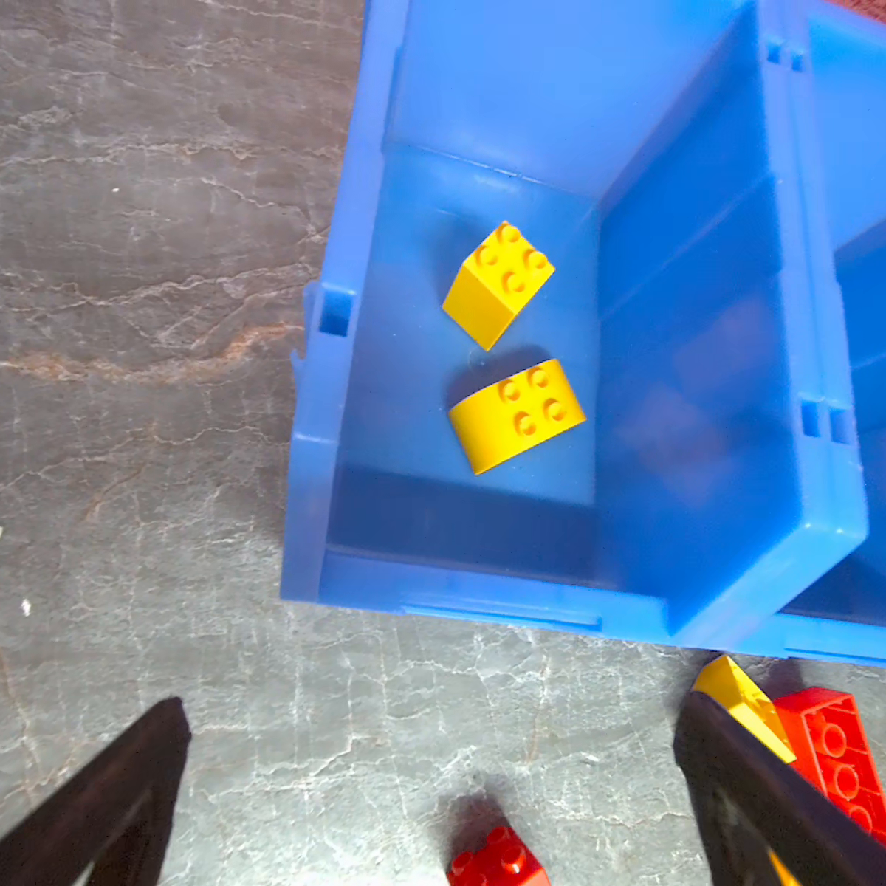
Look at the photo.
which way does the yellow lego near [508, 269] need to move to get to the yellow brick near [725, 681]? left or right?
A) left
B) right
B)

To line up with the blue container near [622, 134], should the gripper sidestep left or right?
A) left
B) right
B)

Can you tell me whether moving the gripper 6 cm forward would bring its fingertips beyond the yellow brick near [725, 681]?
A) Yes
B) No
B)

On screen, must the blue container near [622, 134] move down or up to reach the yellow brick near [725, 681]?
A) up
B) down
B)

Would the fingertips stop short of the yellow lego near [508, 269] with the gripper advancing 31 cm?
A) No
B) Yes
A)

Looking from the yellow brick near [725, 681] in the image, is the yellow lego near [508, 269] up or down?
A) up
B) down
A)

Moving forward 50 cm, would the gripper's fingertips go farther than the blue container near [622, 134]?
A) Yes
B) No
A)

